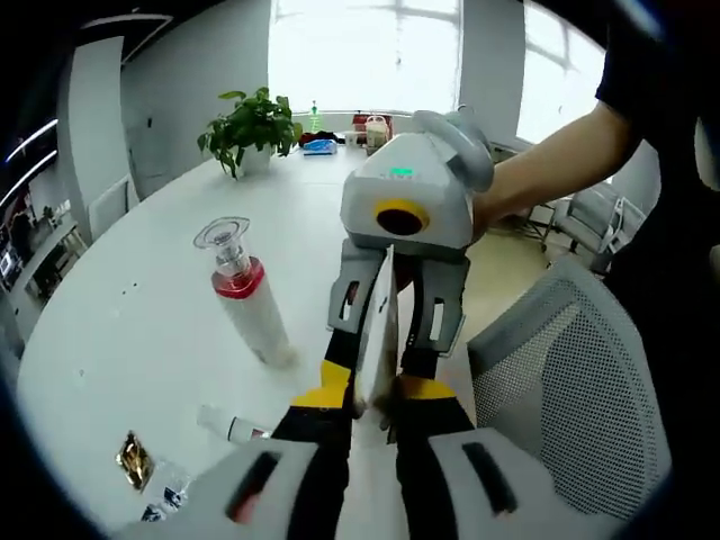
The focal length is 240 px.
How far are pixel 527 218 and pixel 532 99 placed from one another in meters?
1.40

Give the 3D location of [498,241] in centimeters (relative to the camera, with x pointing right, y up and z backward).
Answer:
(128.2, 27.2, -199.8)

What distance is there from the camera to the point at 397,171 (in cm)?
10.4

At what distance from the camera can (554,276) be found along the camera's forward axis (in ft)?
0.59

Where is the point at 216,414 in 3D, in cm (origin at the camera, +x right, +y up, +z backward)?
(-14.1, -13.8, -16.3)

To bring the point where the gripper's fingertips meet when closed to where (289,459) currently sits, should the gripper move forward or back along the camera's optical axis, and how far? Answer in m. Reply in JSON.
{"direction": "back", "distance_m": 0.078}

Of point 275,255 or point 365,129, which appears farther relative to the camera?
point 365,129

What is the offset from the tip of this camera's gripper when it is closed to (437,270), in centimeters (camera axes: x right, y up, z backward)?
(5.0, 5.0, -2.7)

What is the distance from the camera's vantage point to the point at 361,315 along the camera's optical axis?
0.502ft

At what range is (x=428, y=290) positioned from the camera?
0.15 metres

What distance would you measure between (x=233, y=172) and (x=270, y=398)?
2.567 ft

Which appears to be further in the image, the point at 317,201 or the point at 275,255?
the point at 317,201

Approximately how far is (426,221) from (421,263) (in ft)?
0.15

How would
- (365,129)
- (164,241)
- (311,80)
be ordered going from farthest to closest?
(311,80), (365,129), (164,241)

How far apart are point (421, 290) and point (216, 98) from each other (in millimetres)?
2828

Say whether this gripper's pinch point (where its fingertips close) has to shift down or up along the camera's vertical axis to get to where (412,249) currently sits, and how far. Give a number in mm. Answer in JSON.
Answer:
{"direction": "up", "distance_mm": 63}

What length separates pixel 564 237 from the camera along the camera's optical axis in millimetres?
2057

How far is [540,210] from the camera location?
87.84 inches

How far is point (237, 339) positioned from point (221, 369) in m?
0.05

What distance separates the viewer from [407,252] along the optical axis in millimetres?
152

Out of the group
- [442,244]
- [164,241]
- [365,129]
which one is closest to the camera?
[442,244]

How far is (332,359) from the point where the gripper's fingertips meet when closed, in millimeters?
28

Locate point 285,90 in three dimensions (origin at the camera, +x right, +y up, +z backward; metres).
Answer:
(-0.773, 1.745, -1.731)

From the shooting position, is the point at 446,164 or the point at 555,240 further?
the point at 555,240

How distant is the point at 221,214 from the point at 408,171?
0.58 m

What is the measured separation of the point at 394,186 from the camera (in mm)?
104

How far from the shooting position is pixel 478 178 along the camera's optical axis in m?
0.11
